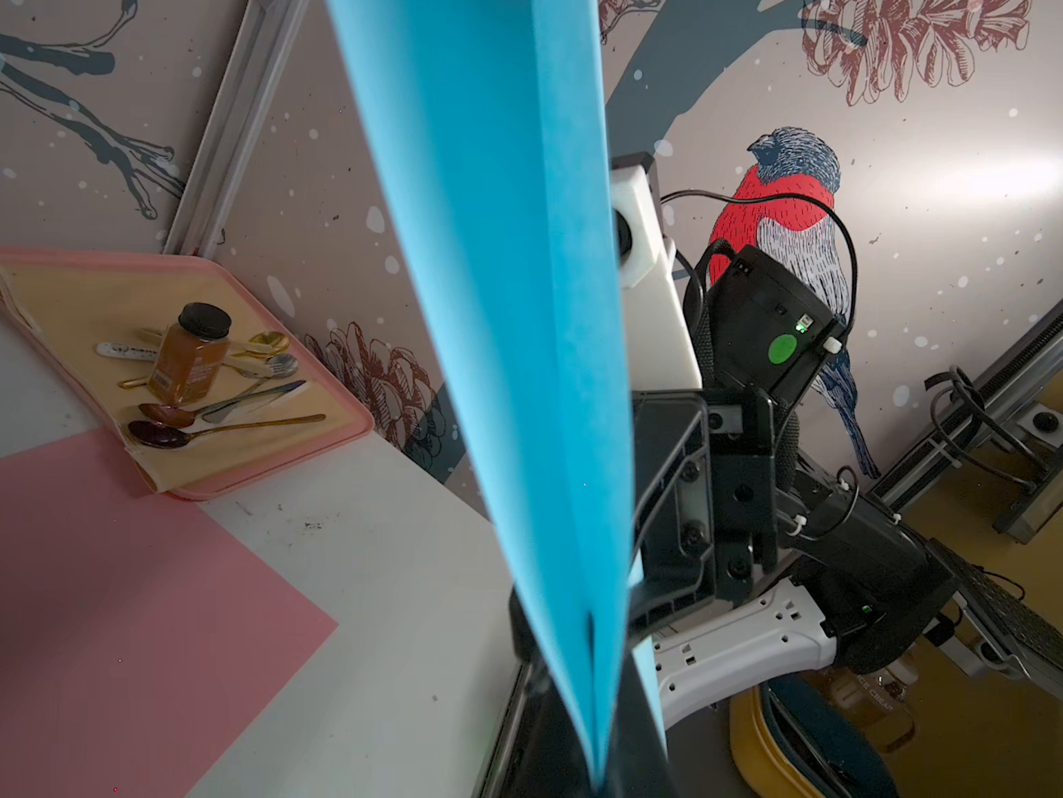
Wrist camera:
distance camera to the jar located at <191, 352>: 488 mm
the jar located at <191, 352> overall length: 113 mm
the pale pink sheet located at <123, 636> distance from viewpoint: 354 mm
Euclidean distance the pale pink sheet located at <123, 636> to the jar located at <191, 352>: 257 mm
